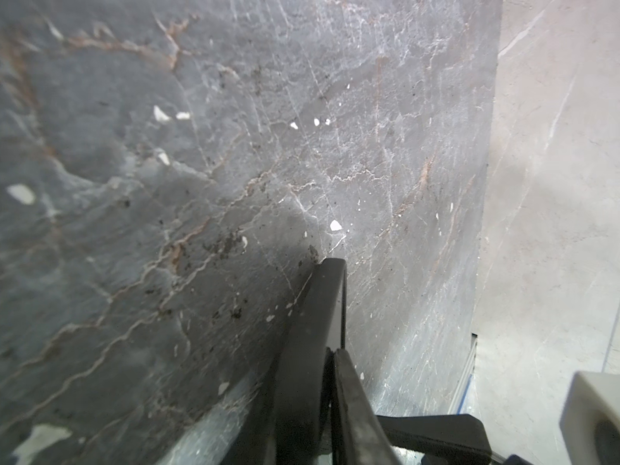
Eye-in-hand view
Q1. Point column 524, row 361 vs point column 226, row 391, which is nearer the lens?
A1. point column 226, row 391

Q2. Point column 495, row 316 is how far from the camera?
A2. approx. 20.5 inches

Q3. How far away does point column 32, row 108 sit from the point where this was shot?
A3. approx. 2.0 inches

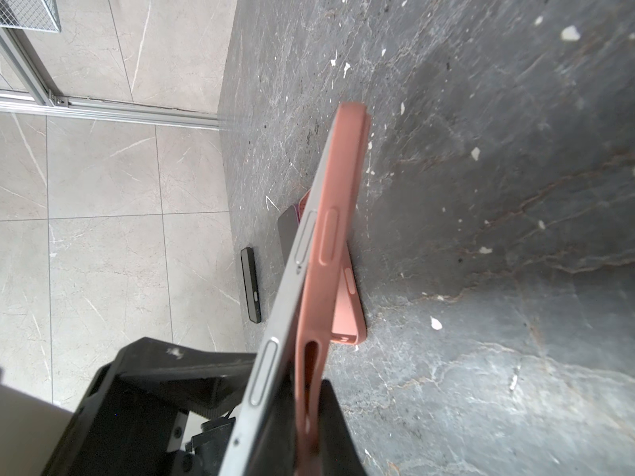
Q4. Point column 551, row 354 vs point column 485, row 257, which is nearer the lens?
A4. point column 551, row 354

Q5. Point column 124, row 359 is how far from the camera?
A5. approx. 5.4 inches

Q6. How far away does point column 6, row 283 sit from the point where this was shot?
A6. approx. 22.9 inches

